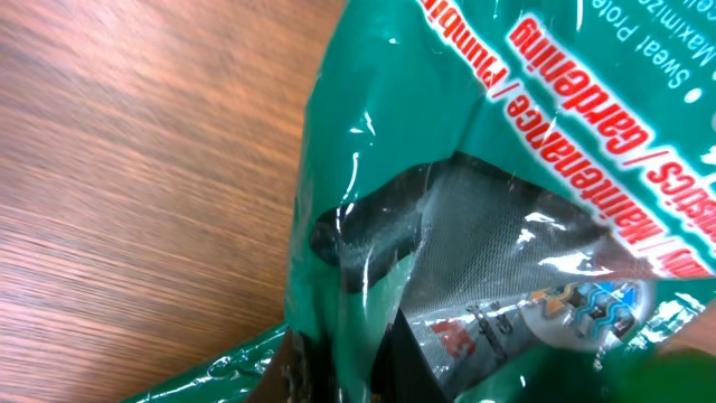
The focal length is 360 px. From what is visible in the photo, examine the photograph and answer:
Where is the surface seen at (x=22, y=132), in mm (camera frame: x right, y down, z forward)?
(-110, -23, 117)

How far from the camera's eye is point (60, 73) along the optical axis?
0.116 m

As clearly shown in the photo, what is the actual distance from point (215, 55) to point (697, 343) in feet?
0.906

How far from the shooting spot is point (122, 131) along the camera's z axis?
0.403 feet

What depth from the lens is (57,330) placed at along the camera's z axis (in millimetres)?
133

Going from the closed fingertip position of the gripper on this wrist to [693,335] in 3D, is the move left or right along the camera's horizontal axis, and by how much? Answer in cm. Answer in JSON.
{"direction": "right", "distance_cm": 18.3}

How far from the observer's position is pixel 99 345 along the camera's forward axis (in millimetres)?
137

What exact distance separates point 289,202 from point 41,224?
0.085 m

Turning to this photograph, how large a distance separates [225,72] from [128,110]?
0.115 ft

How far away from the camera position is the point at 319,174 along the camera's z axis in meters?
0.138

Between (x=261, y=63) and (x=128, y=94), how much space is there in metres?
0.045

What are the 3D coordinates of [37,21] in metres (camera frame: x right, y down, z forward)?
(-0.099, -0.056, 0.112)

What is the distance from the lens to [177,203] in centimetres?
13.1

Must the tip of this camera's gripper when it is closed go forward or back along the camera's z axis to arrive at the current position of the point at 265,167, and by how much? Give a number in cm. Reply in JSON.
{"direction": "forward", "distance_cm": 3.9}

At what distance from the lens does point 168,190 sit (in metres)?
0.130

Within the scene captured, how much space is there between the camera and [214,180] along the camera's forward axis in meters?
0.132

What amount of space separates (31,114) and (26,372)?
0.313 feet

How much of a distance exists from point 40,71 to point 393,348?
0.447ft

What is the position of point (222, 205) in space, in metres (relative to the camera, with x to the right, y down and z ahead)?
(-0.051, 0.001, 0.135)

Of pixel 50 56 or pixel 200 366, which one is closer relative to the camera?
pixel 50 56

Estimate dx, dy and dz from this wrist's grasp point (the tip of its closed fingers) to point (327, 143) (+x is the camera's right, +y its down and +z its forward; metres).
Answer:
(-0.011, -0.056, 0.041)

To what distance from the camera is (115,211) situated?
0.128 metres

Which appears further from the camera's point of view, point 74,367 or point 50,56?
point 74,367

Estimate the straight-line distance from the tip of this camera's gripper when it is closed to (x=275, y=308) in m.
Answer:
0.063
